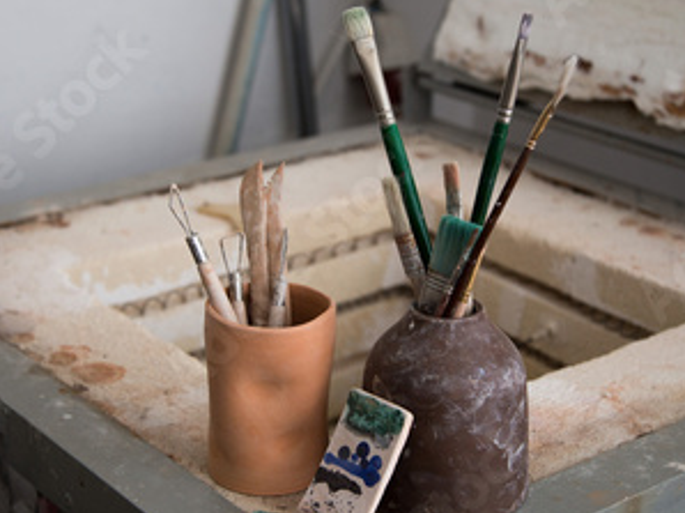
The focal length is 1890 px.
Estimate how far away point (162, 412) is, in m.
1.177
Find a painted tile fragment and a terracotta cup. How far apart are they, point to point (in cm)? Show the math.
Painted tile fragment: at (357, 465), depth ≈ 101.6 cm
Terracotta cup: at (270, 396), depth ≈ 105.3 cm
Difference across the image ≈ 5.9 cm
Depth difference = 105.3 - 101.6 = 3.7 cm
Straight-line distance = sqrt(difference across the image^2 + depth difference^2) = sqrt(5.9^2 + 3.7^2) = 7.0 cm
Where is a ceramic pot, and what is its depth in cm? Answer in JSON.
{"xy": [453, 419], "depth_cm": 102.3}
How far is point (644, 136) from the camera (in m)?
1.528
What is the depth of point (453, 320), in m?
1.035
